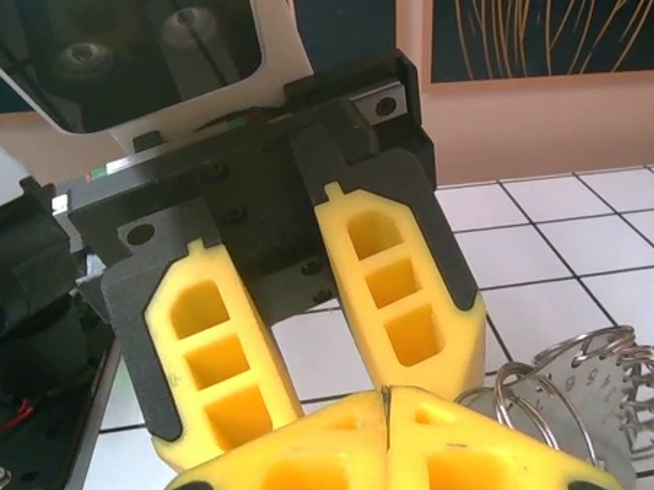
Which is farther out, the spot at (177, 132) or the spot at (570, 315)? the spot at (570, 315)
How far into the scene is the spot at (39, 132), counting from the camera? 671 millimeters
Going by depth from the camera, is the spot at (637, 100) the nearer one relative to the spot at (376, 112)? no
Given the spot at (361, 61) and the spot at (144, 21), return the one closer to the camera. the spot at (144, 21)
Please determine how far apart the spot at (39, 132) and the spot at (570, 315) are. 598 millimeters
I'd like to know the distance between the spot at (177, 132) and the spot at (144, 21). 65 millimeters
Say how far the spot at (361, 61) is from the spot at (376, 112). 15 millimeters
